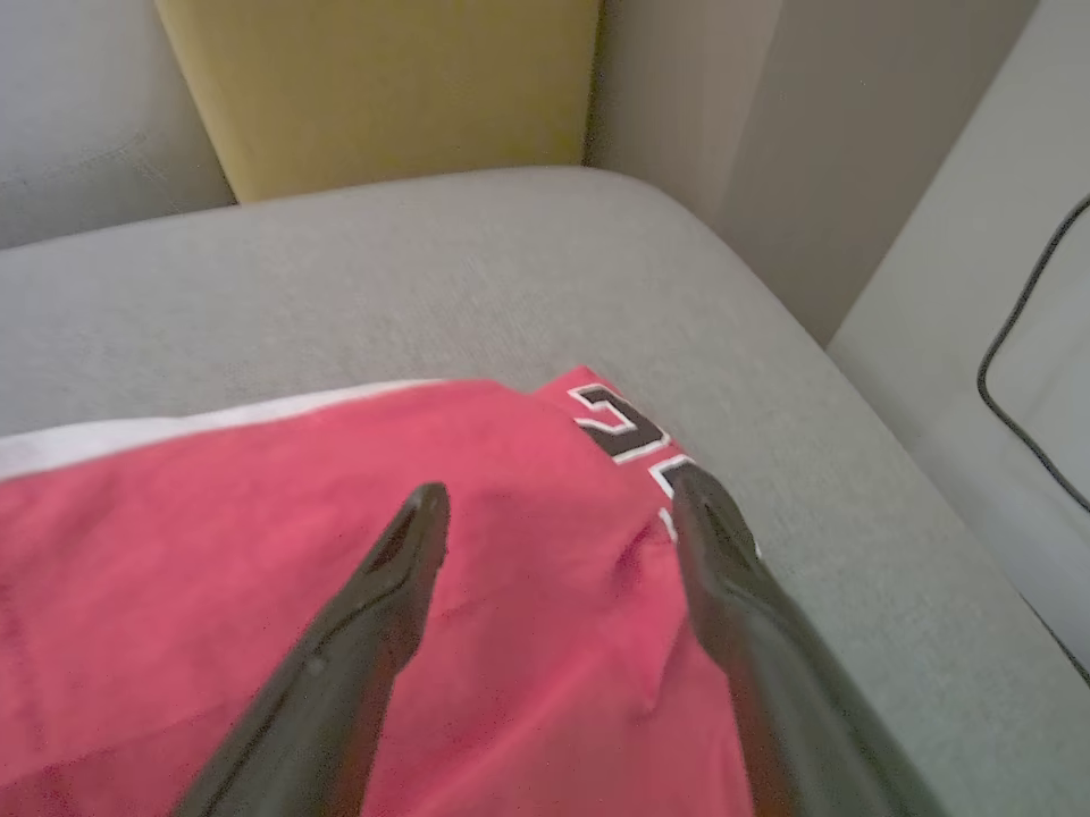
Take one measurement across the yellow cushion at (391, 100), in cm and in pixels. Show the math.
Real size: about 29.9 cm
Edge pixels: (195, 100), (587, 100)
Size in pixels = 587 - 195 = 392 px
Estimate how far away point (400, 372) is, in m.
0.26
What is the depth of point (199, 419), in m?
0.23
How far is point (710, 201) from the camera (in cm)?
41.9
